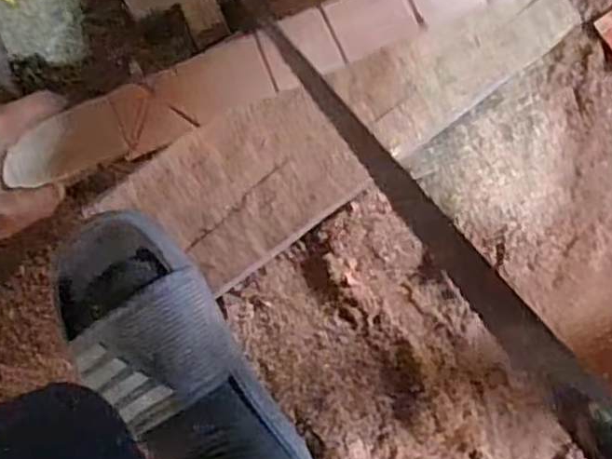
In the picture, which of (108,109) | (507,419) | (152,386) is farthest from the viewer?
(507,419)

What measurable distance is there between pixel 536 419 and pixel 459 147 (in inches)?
8.76

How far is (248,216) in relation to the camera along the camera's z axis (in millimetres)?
542

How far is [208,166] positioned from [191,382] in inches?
6.47

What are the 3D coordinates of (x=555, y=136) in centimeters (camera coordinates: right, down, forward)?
(20.2, -7.6, 61.4)

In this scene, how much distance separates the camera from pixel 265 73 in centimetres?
54.2

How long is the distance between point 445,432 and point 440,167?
20.8cm

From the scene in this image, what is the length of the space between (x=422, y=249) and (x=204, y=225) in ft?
0.60

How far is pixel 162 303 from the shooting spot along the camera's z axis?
48.4 centimetres

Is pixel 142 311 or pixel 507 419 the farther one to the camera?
pixel 507 419

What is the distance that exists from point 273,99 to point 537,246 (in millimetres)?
245

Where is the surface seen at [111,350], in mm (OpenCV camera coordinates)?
(-127, 79, 469)

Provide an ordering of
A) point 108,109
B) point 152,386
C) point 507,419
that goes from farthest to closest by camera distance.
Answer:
1. point 507,419
2. point 108,109
3. point 152,386

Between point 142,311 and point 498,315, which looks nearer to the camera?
point 142,311

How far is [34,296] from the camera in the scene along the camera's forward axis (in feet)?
1.89

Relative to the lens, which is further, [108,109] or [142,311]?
[108,109]

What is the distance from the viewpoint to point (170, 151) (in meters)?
0.55

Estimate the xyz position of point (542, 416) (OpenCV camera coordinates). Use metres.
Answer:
(0.184, 0.147, 0.593)

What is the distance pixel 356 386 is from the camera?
22.63 inches

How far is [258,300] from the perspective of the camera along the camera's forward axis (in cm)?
58.1

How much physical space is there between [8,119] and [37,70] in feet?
0.70

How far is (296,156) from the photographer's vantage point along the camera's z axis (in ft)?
1.78

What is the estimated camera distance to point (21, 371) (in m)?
0.58
